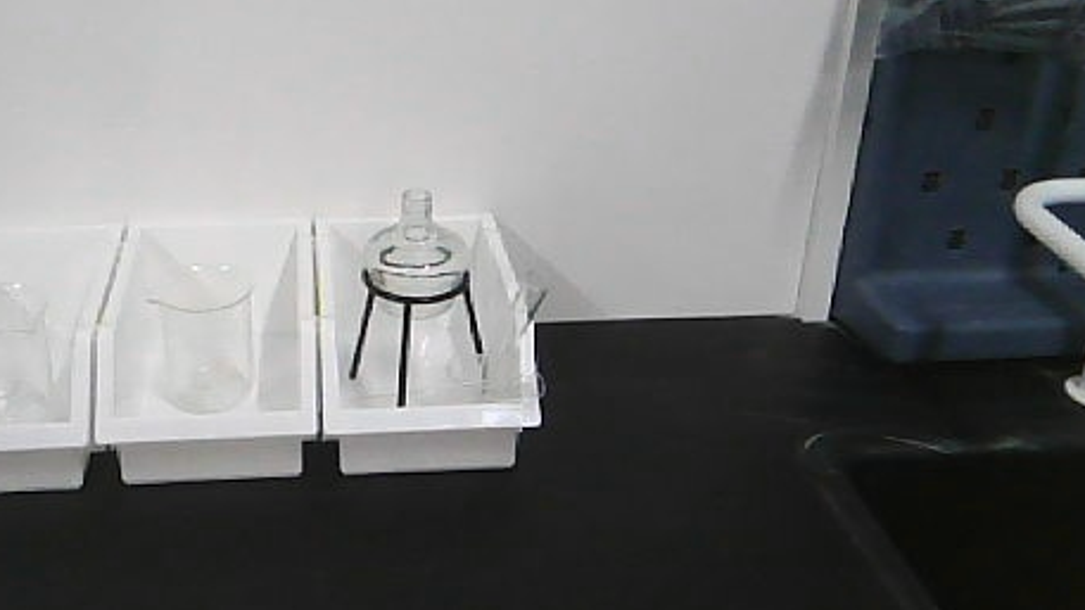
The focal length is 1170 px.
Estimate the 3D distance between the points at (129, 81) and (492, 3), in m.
0.299
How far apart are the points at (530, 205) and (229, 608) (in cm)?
44.3
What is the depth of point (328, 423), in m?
0.823
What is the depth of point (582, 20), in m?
0.950
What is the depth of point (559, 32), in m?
0.951
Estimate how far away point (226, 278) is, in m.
1.005
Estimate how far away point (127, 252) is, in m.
0.956
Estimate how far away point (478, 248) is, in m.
1.002
